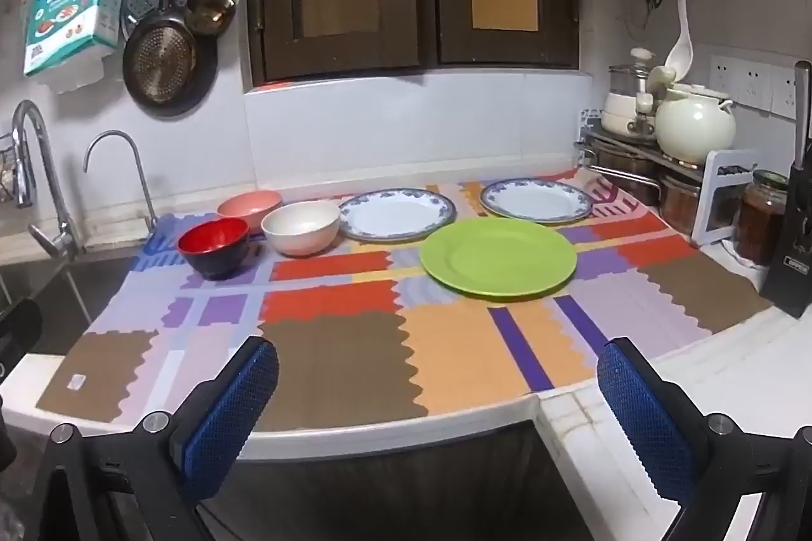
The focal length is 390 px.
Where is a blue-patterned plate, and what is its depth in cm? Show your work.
Location: (535, 200)
Endpoints: (482, 191), (591, 209)
Apparent size = √((591 - 482)² + (209 - 191)²) = 110 px
True size ≈ 21.4 cm
Depth = focal length × true size / apparent size = 390 × 21.4 / 110 = 75.9 cm
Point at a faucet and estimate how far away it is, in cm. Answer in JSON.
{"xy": [123, 134], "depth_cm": 53.3}
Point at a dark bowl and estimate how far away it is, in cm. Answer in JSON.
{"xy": [222, 254], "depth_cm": 47.9}
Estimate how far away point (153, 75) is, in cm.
56.1
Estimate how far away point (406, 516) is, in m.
0.389
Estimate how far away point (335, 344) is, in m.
0.395
